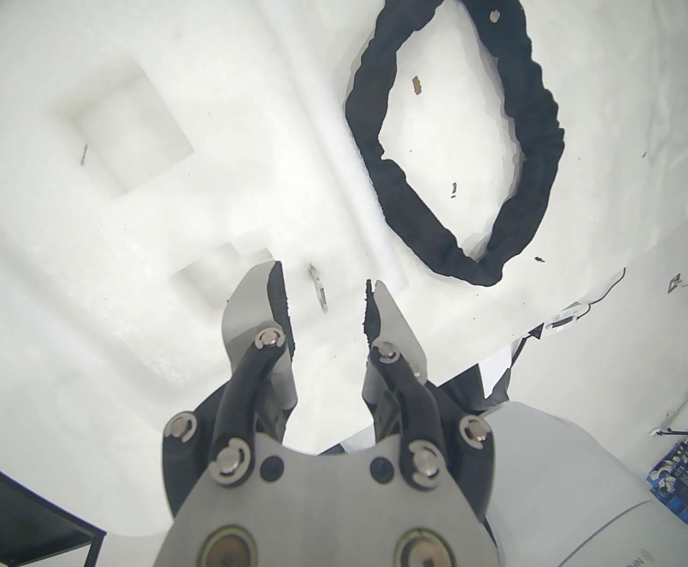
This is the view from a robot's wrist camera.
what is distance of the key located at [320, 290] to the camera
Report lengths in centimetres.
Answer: 20.7 centimetres
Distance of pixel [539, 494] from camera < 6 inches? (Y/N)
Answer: N
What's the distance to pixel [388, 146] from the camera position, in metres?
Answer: 0.183 metres
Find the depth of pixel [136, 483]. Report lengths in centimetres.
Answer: 23.6 centimetres
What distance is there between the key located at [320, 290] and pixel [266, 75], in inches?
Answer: 5.7 inches
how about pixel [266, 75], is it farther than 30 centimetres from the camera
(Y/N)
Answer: N
